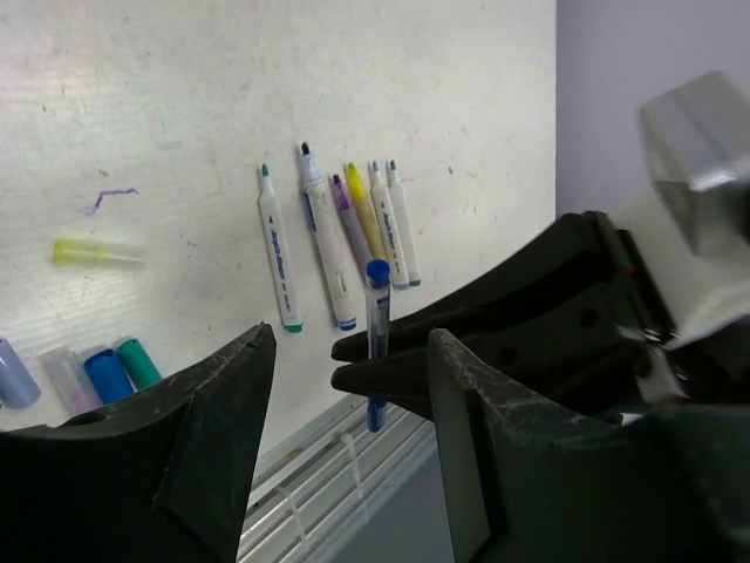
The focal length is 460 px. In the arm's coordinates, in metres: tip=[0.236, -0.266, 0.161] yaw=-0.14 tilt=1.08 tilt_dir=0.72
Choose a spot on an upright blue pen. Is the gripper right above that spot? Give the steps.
Upright blue pen: at (376, 307)
Where the gripper would land: (144, 290)
Error right in the image: about 0.022 m
Error up in the image: about 0.006 m, ignoring height (the point only appears below the landing spot because of the viewpoint)
Image right, in the arm's axes = (cos(yaw), sin(yaw)) = (cos(-0.14), sin(-0.14)) = (0.990, -0.140)
Image up, in the arm's axes = (-sin(yaw), cos(yaw)) = (0.140, 0.990)
Move = error right * image right + error up * image up = 0.022 * (0.990, -0.140) + 0.006 * (0.140, 0.990) = (0.023, 0.003) m
Target = tip + move = (0.236, -0.266) + (0.023, 0.003) = (0.259, -0.263) m
Length of the move = sqrt(0.023^2 + 0.003^2) = 0.023 m
Lined up (within 0.02 m)? 0.023 >= 0.02, so no
